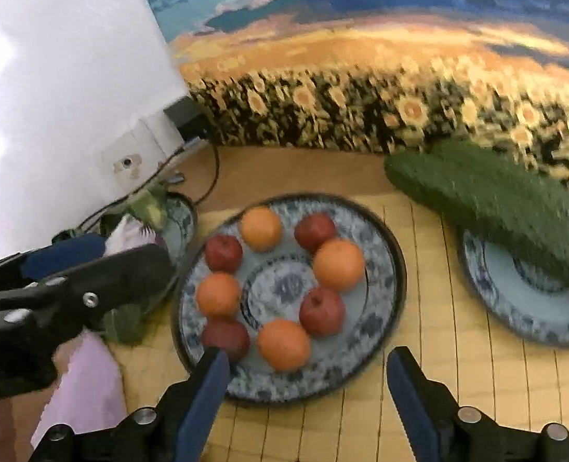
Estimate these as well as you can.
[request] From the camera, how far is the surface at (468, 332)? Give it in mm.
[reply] 173 millimeters or so.
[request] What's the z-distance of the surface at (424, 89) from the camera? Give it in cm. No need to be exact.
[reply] That's 24 centimeters.
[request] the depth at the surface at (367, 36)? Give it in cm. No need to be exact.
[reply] It's roughly 23 centimeters from the lens.
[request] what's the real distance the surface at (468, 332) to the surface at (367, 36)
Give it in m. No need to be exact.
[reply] Straight line: 0.24 meters.
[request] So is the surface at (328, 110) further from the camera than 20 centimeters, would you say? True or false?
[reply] true
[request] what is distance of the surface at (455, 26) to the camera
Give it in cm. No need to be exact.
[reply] About 18 centimeters from the camera.
